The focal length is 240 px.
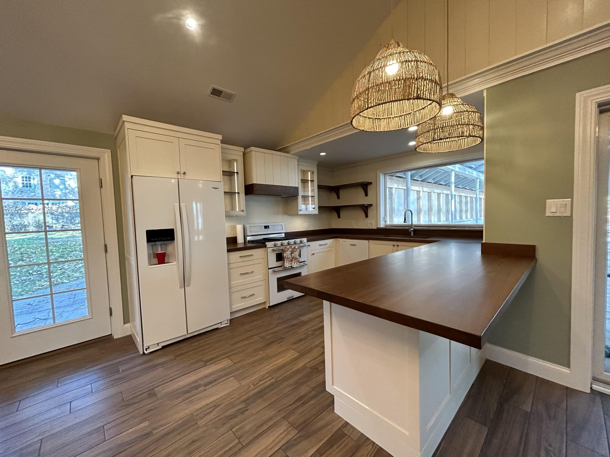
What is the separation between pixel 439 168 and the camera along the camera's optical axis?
12.2ft

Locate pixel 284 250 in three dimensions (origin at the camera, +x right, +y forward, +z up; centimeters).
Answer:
(-29, 340, -32)

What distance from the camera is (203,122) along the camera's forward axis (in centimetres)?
296

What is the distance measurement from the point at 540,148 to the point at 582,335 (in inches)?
52.4

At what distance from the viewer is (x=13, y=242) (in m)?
2.22

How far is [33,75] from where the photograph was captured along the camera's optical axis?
6.39 ft

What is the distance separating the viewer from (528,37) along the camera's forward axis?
173 centimetres

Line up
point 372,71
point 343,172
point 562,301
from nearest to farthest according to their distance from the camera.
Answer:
1. point 372,71
2. point 562,301
3. point 343,172

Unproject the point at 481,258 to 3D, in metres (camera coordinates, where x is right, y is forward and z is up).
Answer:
(1.30, 1.75, -0.22)

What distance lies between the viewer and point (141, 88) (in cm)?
233

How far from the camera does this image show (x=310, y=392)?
5.57ft

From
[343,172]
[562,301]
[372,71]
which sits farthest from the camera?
[343,172]

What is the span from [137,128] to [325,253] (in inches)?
120

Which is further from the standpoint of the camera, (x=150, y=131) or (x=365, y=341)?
(x=150, y=131)

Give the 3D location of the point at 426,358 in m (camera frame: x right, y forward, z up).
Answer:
(0.57, 1.12, -0.61)

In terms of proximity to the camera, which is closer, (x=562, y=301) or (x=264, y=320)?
(x=562, y=301)

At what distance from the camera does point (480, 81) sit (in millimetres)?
1960

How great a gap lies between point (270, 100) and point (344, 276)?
8.44 ft

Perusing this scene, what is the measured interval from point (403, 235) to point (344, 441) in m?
3.18

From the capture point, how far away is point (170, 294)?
2424 mm

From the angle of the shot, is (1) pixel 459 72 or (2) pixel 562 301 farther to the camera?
(1) pixel 459 72

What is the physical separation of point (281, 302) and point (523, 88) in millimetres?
3389

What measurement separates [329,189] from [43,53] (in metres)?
3.94
